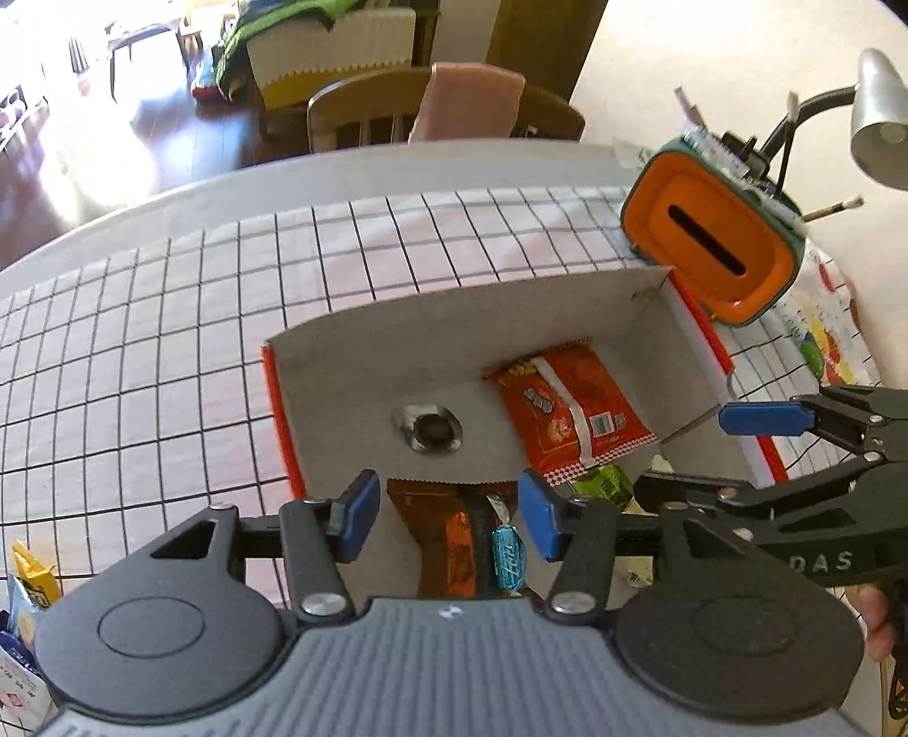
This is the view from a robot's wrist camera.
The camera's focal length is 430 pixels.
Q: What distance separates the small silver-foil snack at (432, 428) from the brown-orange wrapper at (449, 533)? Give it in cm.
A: 9.1 cm
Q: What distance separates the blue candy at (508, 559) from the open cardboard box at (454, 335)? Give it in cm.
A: 13.4 cm
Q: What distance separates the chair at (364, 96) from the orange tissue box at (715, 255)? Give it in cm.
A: 52.1 cm
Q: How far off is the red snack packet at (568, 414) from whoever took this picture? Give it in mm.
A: 272 mm
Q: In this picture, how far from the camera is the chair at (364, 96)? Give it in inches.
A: 20.6 in
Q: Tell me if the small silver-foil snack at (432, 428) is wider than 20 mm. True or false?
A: true
